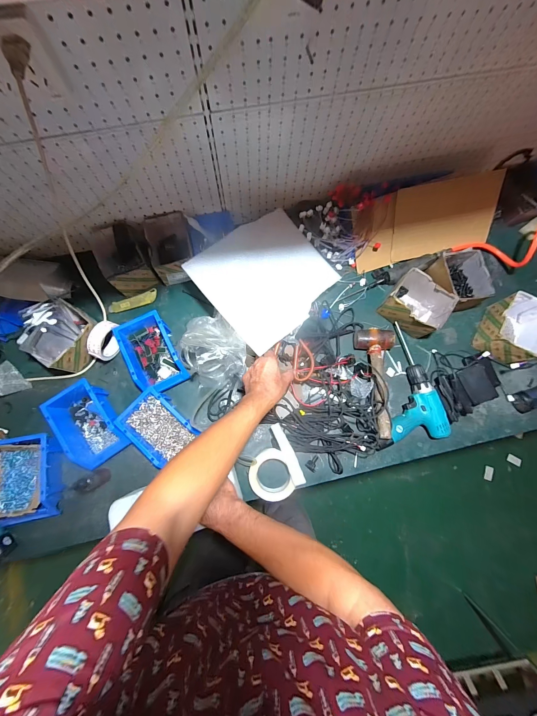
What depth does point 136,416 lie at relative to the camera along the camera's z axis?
646mm

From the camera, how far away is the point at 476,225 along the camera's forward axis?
75.8 centimetres

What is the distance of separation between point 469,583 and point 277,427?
1.45m

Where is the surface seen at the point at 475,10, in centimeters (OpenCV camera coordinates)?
(33.7, -56.6, 44.2)

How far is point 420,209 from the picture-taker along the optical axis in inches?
27.91

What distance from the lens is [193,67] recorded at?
0.43 metres

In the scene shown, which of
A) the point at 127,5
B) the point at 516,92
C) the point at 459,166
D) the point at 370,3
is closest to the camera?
the point at 127,5

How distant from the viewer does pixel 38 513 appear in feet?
1.93

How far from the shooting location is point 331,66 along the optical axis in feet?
1.54

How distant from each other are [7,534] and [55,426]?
0.26 m

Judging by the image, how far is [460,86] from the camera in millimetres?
551

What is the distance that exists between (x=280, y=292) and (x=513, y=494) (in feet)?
5.45

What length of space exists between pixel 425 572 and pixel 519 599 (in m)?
0.46

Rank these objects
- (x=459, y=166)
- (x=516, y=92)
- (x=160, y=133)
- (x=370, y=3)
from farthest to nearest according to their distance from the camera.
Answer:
1. (x=459, y=166)
2. (x=516, y=92)
3. (x=160, y=133)
4. (x=370, y=3)

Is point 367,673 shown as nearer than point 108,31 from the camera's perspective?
Yes

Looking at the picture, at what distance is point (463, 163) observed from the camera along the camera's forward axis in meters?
0.76

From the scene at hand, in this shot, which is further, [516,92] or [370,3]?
[516,92]

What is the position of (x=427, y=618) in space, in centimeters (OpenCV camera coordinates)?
(70.7, 115.6, 120.7)

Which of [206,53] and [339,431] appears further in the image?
[339,431]

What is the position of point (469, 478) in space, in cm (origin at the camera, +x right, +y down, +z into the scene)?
(102.6, 61.5, 138.6)

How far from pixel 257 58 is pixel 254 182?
23.9cm

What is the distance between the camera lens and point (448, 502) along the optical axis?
1.37m

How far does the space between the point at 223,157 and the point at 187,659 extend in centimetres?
77.5
